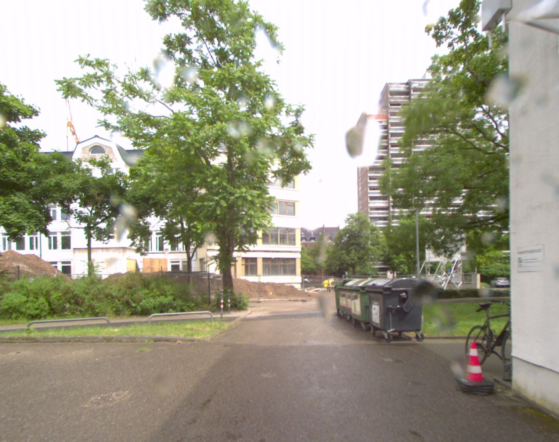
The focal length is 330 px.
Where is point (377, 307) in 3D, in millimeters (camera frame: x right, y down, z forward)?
(2240, 1977, 7335)

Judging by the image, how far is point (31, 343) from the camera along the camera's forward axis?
7.76 m

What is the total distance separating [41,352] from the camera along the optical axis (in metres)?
7.38

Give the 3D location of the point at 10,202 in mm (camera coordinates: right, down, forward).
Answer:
(-10763, -640, 14045)

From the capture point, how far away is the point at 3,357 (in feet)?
22.6

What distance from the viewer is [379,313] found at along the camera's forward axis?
718 cm

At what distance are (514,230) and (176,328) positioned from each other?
9.44m

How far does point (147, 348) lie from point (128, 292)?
22.4ft

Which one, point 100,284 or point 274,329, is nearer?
point 274,329

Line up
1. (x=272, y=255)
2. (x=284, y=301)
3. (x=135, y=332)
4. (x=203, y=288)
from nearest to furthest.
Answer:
(x=135, y=332) → (x=284, y=301) → (x=203, y=288) → (x=272, y=255)

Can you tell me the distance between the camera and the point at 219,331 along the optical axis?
9.43m

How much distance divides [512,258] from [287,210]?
43.1 metres

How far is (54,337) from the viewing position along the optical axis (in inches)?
355

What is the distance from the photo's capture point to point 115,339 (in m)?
8.04

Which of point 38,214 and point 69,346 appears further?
point 38,214

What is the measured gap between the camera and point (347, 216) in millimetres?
56326

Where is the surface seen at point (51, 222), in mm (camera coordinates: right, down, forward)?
(-9897, 158, 15047)

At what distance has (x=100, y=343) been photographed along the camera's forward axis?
767 cm

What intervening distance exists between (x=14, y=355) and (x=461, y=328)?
11905 millimetres

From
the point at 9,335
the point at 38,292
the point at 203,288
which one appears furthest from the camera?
the point at 203,288

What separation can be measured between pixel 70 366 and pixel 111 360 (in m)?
0.70

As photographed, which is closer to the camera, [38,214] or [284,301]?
[38,214]

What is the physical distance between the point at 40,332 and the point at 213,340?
6287 millimetres
